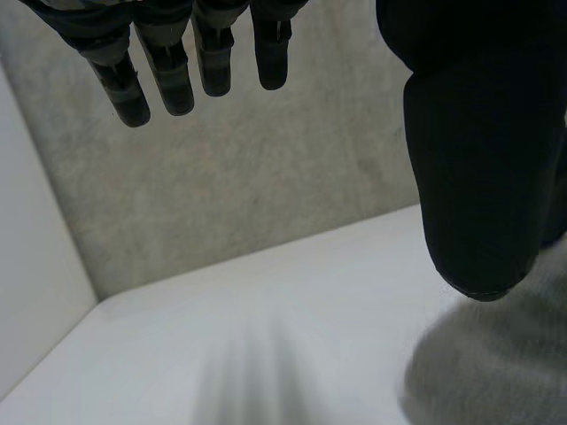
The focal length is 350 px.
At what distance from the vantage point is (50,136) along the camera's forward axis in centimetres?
63.3

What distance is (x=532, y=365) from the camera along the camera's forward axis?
0.240m

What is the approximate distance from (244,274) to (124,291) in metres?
0.275

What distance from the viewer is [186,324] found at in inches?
18.30

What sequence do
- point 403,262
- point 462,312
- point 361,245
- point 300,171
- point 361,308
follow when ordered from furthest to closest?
1. point 300,171
2. point 361,245
3. point 403,262
4. point 361,308
5. point 462,312

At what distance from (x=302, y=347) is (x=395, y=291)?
0.132 metres

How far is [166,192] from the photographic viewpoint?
67.3 cm

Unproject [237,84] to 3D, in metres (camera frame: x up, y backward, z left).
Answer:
(0.246, -0.650, 0.087)

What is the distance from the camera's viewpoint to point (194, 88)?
0.642 meters

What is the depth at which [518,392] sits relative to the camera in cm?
22.2

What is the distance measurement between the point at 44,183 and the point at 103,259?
175mm

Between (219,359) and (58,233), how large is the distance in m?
0.447

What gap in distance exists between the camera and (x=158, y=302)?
0.581m

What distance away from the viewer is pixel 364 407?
0.815 feet

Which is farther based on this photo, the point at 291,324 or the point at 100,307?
the point at 100,307

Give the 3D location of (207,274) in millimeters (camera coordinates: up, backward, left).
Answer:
(-111, -656, 144)

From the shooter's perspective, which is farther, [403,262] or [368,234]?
[368,234]

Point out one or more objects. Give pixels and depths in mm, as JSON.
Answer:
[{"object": "towel", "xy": [496, 373], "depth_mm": 243}]
